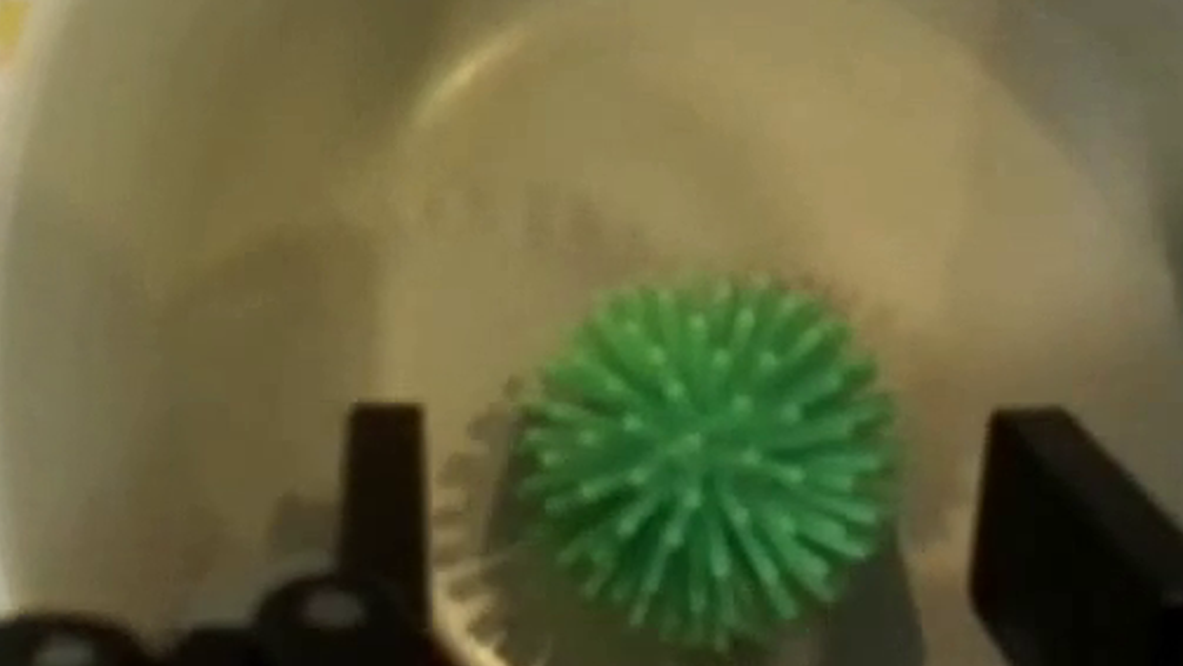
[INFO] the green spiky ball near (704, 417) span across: 0.037 metres.
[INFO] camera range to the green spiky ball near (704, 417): 0.175 metres.
